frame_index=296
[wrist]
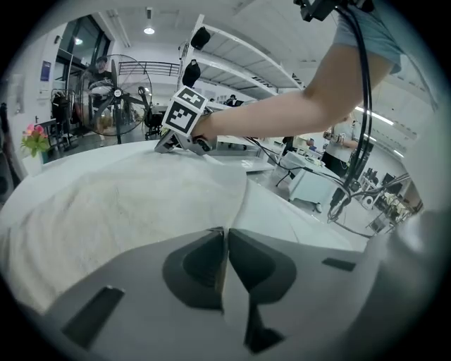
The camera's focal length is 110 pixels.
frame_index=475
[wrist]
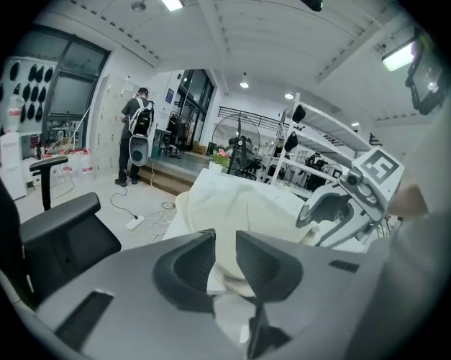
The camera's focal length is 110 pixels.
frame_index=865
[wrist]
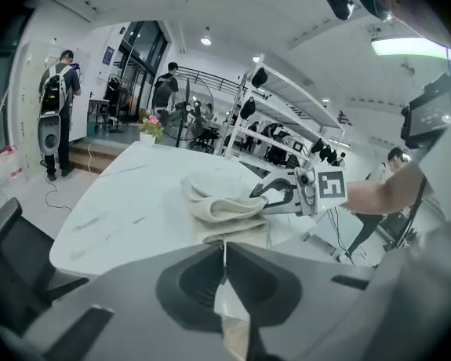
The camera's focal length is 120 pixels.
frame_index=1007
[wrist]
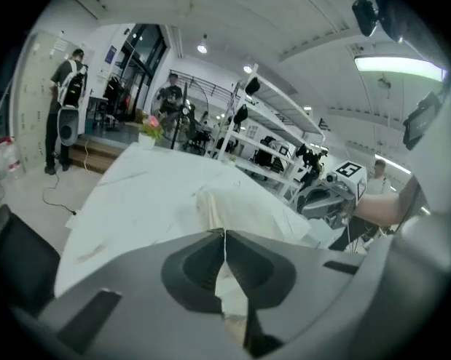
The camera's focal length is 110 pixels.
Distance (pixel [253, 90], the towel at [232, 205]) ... 58 inches.
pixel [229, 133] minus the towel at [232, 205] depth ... 40 inches.
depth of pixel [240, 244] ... 3 inches.
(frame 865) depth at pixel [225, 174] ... 22 inches.
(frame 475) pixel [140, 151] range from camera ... 52 inches.
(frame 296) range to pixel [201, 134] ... 10 inches.
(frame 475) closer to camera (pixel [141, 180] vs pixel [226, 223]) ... Pixel [226, 223].
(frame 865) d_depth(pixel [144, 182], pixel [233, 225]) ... 2 inches.
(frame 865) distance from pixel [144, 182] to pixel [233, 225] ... 10 inches.
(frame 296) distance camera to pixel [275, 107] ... 7 inches.
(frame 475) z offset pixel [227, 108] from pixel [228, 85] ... 43 inches.
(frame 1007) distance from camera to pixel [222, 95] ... 228 inches.
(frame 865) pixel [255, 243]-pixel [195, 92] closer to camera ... Pixel [255, 243].
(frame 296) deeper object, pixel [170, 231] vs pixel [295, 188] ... Pixel [295, 188].
